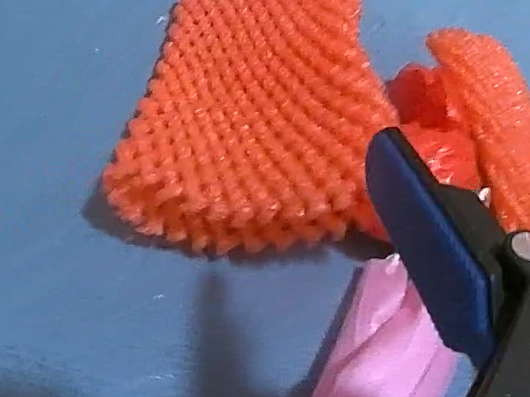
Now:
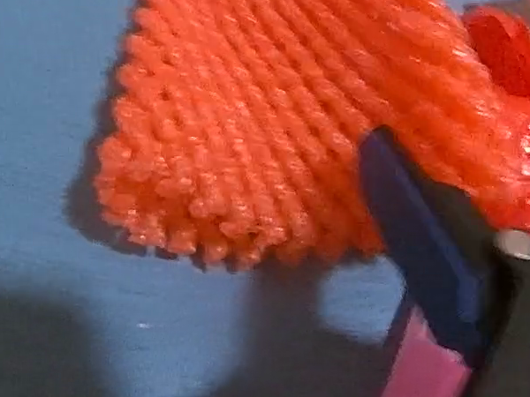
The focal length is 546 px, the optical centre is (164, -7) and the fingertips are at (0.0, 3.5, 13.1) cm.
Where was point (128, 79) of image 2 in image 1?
[140, 124]
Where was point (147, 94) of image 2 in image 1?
[154, 132]
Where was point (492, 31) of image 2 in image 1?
[414, 80]
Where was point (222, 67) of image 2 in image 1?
[210, 116]
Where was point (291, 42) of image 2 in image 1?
[262, 99]
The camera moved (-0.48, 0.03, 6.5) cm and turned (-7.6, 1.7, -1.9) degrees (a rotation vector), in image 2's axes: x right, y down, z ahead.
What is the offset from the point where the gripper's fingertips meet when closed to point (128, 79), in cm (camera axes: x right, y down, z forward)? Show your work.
In image 1: (140, 124)
Lens distortion: too large to triangulate
Depth ≈ 14.3 cm
Right of the camera = (x - centre x) × depth / focal length = (128 - 164) × 14.3 / 546 = -0.9 cm
Down from the camera = (y - centre y) × depth / focal length = (79 - (-7)) × 14.3 / 546 = 2.3 cm
From the fingertips = (right, down, depth) - fingertips = (-0.9, 2.3, 14.3) - (0.0, 3.5, 13.1) = (-0.9, -1.2, 1.2) cm
If I closed now, would that point be between the fingertips? no
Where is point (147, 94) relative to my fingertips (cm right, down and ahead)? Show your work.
In image 1: (154, 132)
Lens distortion: too large to triangulate
Depth ≈ 13.7 cm
Right of the camera = (x - centre x) × depth / focal length = (147 - 164) × 13.7 / 546 = -0.4 cm
Down from the camera = (y - centre y) × depth / focal length = (94 - (-7)) × 13.7 / 546 = 2.5 cm
From the fingertips = (right, down, depth) - fingertips = (-0.4, 2.5, 13.7) - (0.0, 3.5, 13.1) = (-0.4, -1.0, 0.6) cm
If I closed now, would that point be between the fingertips? maybe
